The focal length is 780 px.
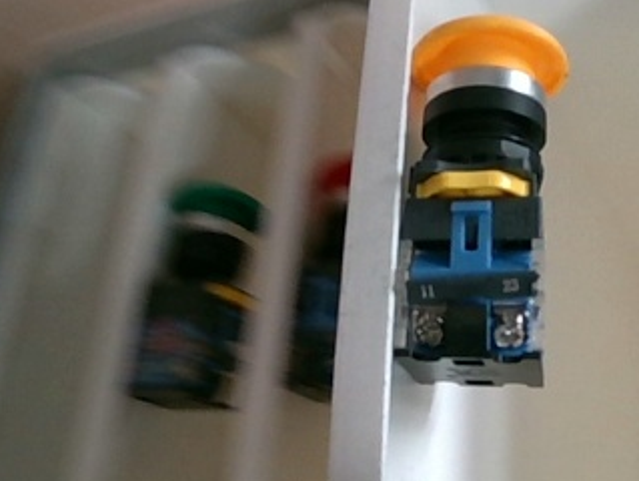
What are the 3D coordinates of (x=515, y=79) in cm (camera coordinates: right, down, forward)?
(4.6, -3.8, 17.7)

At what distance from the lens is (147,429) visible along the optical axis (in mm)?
274

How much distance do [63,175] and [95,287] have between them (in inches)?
2.04

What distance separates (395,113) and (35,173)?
21.3cm

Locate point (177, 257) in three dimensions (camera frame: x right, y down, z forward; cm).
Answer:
(-5.0, 0.6, 28.4)

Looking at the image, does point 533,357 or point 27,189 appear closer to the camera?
point 533,357

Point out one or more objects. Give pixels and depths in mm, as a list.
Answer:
- button [477,237]: 164 mm

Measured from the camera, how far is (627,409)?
0.221m

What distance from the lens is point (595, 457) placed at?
0.219 meters

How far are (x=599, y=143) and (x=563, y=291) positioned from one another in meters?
0.051

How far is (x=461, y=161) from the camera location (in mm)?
173

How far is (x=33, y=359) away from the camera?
12.59 inches

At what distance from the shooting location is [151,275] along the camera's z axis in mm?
282

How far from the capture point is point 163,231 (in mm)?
289

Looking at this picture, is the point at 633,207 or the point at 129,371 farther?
the point at 129,371

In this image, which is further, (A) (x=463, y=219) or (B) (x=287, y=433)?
(B) (x=287, y=433)

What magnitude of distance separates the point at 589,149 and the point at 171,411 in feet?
0.555

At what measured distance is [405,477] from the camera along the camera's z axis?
196 mm
